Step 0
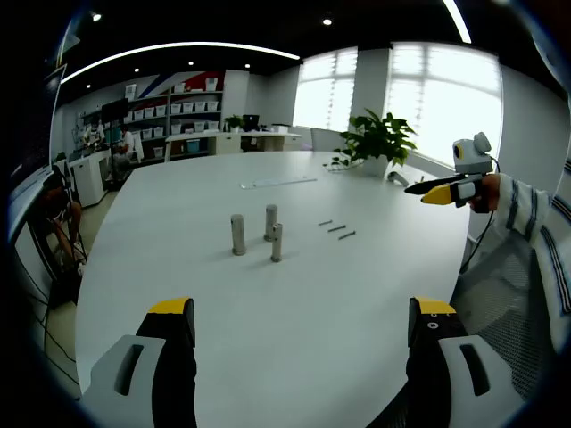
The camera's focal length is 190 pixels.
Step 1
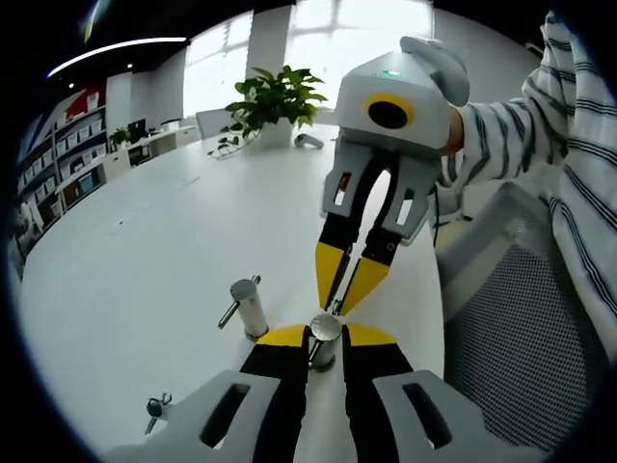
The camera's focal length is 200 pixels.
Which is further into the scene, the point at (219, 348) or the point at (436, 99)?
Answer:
The point at (219, 348)
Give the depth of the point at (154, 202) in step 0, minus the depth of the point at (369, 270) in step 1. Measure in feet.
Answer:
0.9 feet
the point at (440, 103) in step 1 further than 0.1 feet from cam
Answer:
Yes
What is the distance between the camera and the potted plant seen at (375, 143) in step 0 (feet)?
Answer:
2.8 feet
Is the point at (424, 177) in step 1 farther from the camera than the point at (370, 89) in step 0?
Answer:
No
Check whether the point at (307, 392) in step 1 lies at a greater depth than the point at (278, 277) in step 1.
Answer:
No
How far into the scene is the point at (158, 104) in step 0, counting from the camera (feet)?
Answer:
10.9 feet
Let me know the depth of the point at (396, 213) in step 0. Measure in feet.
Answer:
1.7 feet
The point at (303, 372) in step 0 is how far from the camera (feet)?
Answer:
0.5 feet
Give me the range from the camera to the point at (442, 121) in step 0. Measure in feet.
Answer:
5.3 feet
